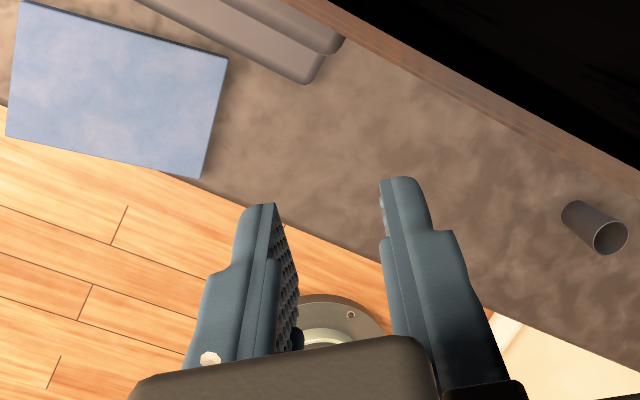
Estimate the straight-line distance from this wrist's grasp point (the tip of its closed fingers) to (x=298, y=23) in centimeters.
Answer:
11.9

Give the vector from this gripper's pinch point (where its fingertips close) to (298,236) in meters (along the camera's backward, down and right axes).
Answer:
(-1.417, 0.095, -0.066)

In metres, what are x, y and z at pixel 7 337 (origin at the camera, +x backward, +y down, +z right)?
(-1.553, 0.388, -0.881)

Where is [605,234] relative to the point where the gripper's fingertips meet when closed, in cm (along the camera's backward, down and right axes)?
(-60.5, 3.9, 39.1)

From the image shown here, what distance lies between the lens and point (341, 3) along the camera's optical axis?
0.785 feet

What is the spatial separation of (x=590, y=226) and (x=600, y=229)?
0.183 ft

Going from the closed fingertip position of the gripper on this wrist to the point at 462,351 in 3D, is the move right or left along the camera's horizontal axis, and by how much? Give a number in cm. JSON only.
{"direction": "right", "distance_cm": 1.9}

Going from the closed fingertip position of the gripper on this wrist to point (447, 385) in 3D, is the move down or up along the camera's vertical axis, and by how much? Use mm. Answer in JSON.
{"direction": "down", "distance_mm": 20}

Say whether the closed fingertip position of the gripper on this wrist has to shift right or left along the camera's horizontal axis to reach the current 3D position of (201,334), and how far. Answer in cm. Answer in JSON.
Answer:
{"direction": "left", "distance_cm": 2.8}

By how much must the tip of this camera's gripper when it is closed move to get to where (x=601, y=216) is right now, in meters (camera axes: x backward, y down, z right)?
(-0.574, 0.013, 0.369)

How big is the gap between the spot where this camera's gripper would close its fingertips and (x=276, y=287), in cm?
4.1

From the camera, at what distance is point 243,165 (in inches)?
27.48

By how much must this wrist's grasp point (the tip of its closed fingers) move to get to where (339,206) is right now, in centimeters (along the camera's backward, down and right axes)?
(-58.2, 0.0, 2.1)

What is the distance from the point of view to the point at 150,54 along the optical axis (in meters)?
0.607

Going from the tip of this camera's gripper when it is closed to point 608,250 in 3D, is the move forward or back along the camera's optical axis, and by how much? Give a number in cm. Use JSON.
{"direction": "forward", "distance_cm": 58.4}

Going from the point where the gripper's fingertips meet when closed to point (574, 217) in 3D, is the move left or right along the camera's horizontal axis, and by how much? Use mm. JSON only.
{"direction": "right", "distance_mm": 349}

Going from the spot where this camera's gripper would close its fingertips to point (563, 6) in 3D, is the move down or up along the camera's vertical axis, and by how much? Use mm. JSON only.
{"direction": "up", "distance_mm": 63}

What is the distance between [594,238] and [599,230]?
2.56 inches

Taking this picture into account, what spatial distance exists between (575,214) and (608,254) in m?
0.068

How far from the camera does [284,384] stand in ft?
0.171
